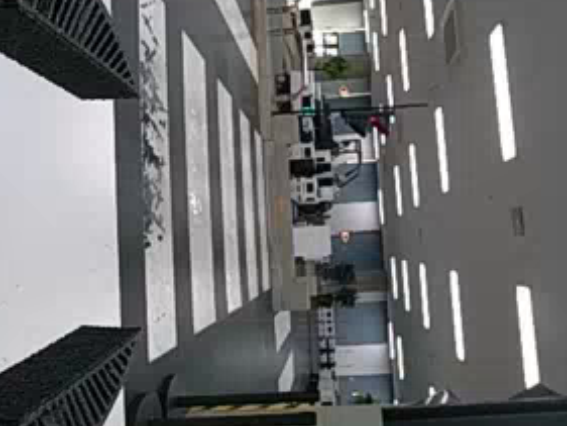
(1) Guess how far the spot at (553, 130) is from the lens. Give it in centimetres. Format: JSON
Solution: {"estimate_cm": 316.0}
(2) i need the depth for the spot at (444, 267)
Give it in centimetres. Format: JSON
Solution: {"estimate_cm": 671.8}
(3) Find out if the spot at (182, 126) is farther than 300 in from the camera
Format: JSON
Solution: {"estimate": false}
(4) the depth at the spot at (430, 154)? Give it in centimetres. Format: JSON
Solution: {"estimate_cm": 715.3}
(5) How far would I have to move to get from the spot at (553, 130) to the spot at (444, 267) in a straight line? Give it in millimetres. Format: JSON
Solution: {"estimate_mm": 3878}
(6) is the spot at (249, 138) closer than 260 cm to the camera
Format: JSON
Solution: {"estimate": false}
